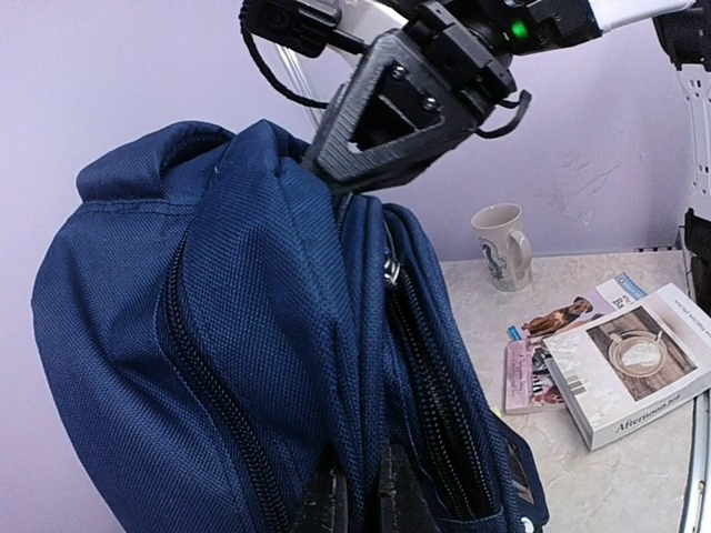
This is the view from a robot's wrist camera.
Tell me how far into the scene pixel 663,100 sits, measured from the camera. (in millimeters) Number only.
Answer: 486
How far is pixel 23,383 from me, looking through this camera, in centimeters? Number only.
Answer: 43.1
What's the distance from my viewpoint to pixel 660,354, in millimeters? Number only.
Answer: 358
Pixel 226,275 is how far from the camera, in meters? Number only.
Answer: 0.090
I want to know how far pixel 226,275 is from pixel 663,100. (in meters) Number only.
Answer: 0.744
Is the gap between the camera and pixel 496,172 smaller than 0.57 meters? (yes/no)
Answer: no
